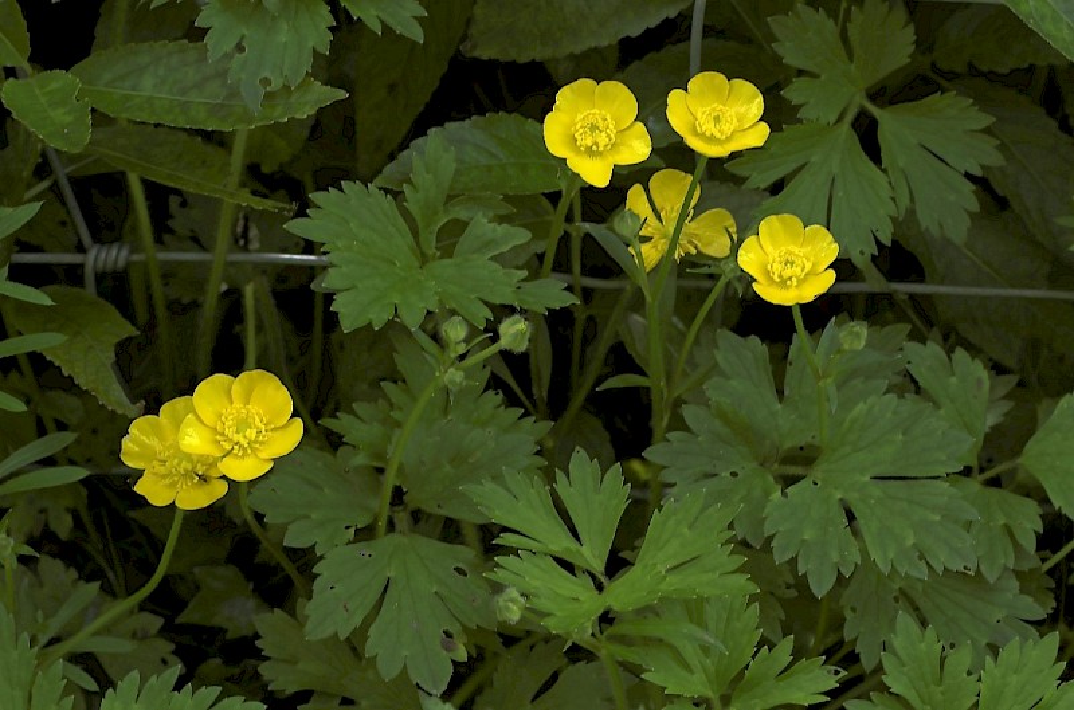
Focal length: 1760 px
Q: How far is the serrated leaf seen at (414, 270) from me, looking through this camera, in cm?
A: 33.2 cm
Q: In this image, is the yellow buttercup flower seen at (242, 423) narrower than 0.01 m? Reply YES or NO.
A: NO
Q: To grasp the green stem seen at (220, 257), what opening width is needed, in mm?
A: 3 mm
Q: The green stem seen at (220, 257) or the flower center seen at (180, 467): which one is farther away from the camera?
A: The green stem
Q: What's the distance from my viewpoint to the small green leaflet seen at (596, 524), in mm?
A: 321 mm
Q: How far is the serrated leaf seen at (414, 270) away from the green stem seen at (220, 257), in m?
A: 0.074 m
